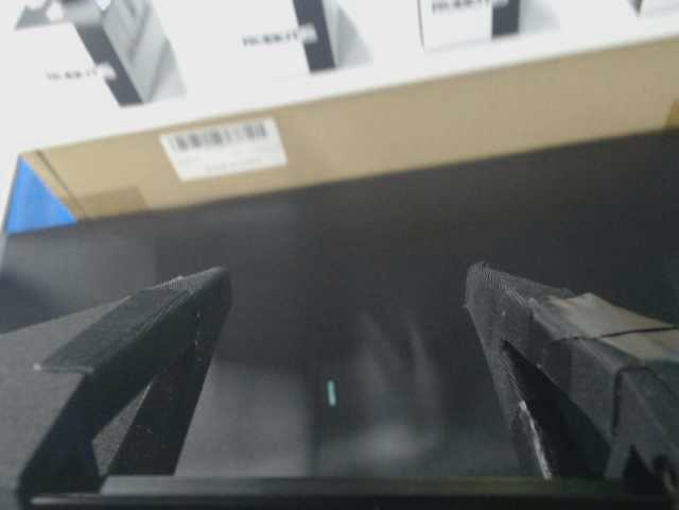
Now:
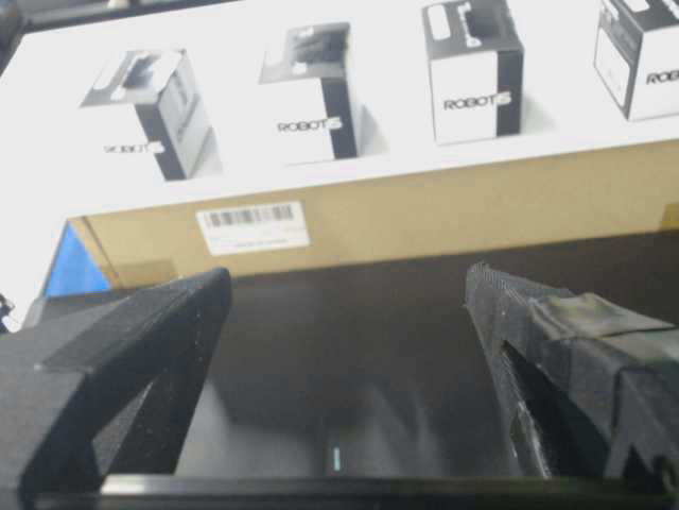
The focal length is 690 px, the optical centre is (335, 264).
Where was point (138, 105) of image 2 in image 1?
[80, 27]
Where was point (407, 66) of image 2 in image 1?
out of view
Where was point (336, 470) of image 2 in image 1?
[332, 405]
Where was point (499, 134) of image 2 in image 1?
[495, 36]
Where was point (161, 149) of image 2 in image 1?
[111, 72]
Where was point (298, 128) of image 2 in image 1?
[266, 40]
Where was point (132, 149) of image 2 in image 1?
[78, 74]
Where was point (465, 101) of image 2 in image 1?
[456, 2]
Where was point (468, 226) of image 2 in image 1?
[459, 135]
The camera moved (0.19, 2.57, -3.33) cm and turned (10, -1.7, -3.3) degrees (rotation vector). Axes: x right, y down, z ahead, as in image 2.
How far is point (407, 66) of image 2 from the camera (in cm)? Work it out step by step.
In image 1: out of view, so can't triangulate
Depth by eye ≈ 45.1 cm
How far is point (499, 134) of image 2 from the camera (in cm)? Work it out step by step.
In image 1: (495, 36)
Lens distortion: small
With the camera's turn undone = (495, 36) rotated by (-10, 1.7, 3.3) degrees = (519, 172)
Disparity in y = 172 - 134 = 38 px
Pixels from centre = 172 - 264 = -92 px
Depth = (focal length * move down - pixels from centre * move ahead) / disparity = (690 * 2.57 - (-92) * (-3.33)) / 38 = (1773.3 - 306.36) / 38 = 1466.94 / 38 = 38.6 cm
